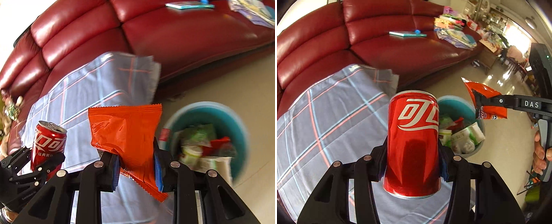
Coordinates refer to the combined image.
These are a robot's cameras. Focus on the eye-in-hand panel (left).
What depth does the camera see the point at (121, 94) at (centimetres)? 32.5
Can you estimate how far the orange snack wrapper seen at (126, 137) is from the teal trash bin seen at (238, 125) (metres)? 0.297
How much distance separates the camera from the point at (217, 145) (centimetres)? 27.7
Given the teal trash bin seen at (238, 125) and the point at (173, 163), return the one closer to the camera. point at (173, 163)
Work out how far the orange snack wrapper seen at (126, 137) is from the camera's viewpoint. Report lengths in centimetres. 9.6
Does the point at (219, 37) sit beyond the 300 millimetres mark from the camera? yes
